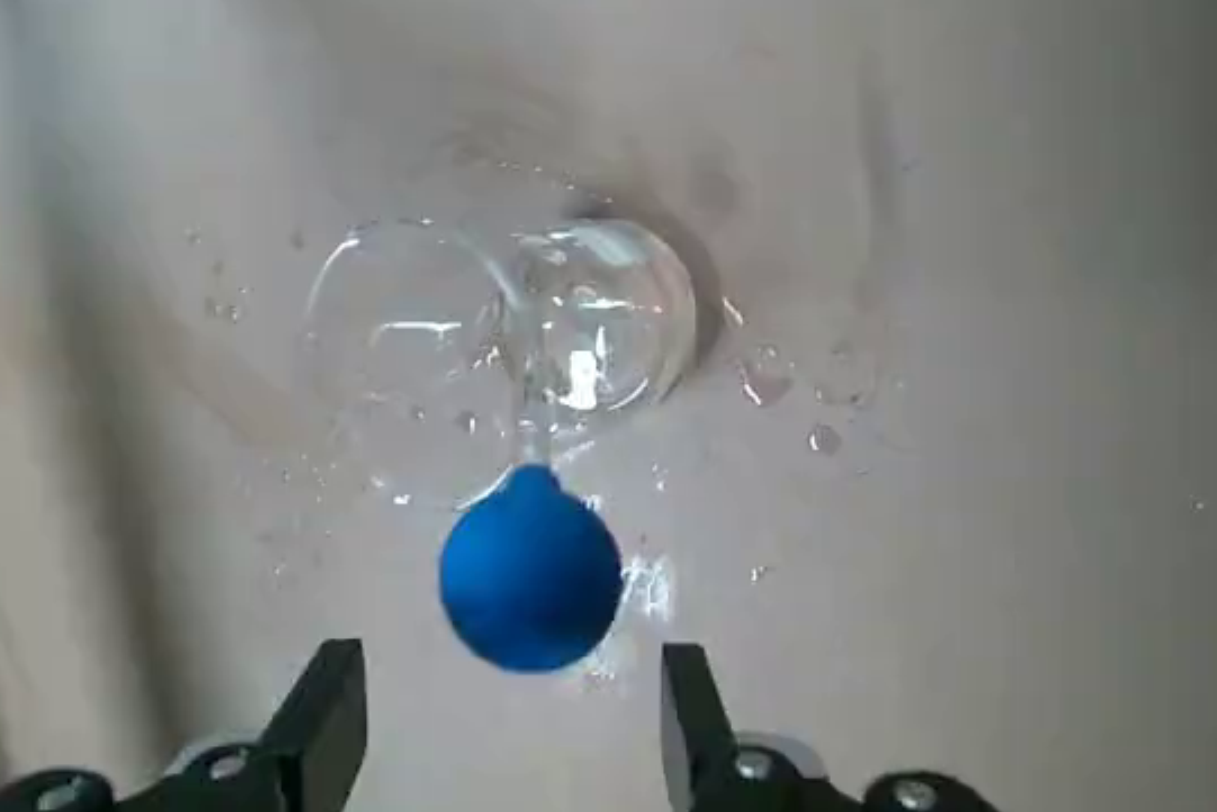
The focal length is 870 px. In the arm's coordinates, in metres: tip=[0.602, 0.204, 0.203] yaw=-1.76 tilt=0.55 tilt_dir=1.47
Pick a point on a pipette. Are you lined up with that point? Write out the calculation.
Pipette: at (529, 574)
Where the gripper would land: (518, 675)
Gap right in the image ≈ 0.001 m
Gap up in the image ≈ 0.020 m
Image right, in the arm's axes = (cos(yaw), sin(yaw)) = (cos(-1.76), sin(-1.76)) = (-0.188, -0.982)
Image up, in the arm's axes = (-sin(yaw), cos(yaw)) = (0.982, -0.188)
Move = gap right · image right + gap up · image up = 0.001 · (-0.188, -0.982) + 0.020 · (0.982, -0.188) = (0.019, -0.005) m
New position = tip + move = (0.602, 0.204) + (0.019, -0.005) = (0.621, 0.199) m
Distance to move = √(0.019² + (-0.005)²) = 0.01965 m
Lined up (within 0.02 m)? 0.01965 < 0.02, so yes
